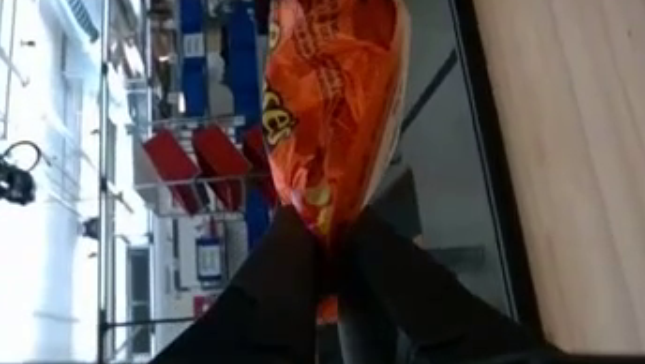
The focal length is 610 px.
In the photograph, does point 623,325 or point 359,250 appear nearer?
point 359,250

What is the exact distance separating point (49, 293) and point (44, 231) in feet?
1.54

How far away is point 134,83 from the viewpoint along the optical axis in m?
4.74

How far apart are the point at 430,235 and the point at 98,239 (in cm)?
272.4

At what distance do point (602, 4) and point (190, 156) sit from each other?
3.46 metres

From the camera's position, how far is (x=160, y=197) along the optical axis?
3867 millimetres

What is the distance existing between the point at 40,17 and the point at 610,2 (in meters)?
5.04

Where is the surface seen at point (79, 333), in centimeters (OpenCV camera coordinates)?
(-193.4, 119.9, 477.7)

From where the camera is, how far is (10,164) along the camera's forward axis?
4.00 m

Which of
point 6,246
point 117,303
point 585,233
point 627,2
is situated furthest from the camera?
point 117,303

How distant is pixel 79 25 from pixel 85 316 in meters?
2.37

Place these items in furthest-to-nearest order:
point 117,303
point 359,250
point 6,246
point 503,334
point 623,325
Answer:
point 117,303
point 6,246
point 623,325
point 359,250
point 503,334

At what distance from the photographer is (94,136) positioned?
484.7 cm

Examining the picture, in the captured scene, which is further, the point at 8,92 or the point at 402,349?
the point at 8,92

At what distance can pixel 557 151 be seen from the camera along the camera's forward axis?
0.49 meters

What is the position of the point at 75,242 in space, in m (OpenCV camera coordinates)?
(-2.041, 0.505, 4.909)

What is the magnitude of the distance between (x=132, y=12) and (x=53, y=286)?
2.25 metres

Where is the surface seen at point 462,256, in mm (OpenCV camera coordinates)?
(632, 333, 2897)

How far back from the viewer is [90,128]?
15.892ft

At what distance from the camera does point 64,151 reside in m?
4.73

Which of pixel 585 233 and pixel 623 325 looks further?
pixel 585 233

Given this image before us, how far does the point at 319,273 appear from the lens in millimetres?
89

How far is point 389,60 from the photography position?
95mm
